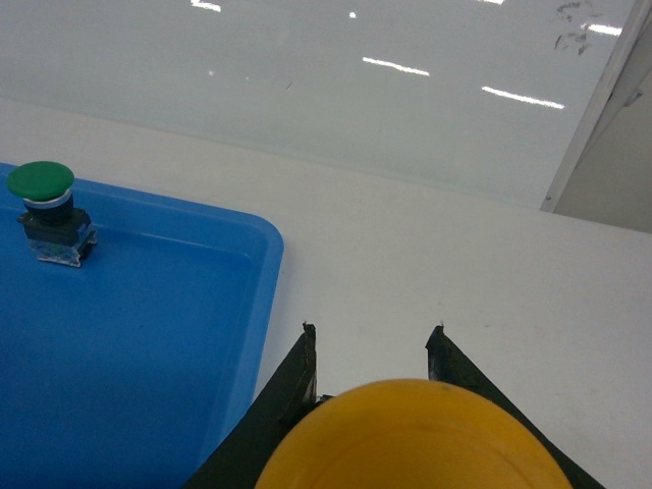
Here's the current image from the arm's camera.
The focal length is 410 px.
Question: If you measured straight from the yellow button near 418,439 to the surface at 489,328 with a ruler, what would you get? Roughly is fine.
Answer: I'd say 34 cm.

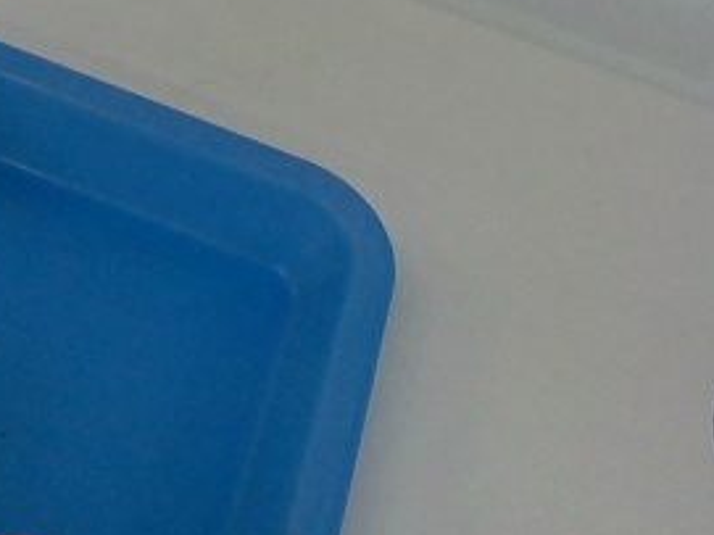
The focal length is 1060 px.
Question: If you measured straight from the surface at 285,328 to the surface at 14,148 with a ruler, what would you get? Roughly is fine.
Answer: I'd say 11 cm.

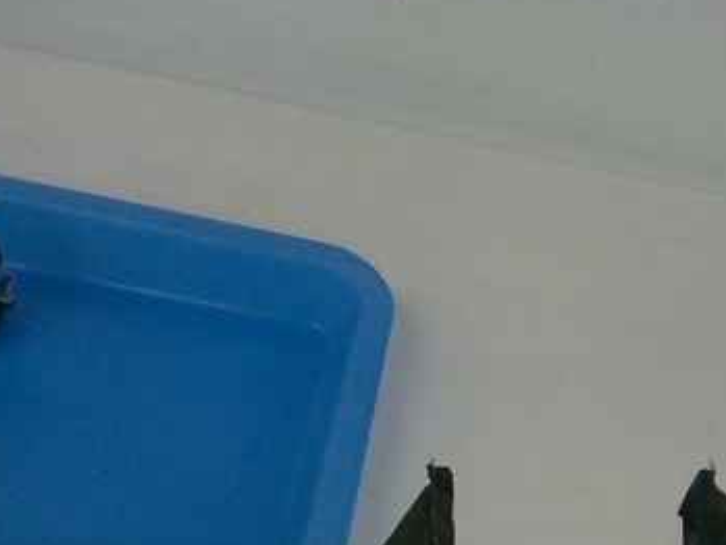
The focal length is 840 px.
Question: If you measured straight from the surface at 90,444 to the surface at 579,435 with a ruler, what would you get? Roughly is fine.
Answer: I'd say 19 cm.

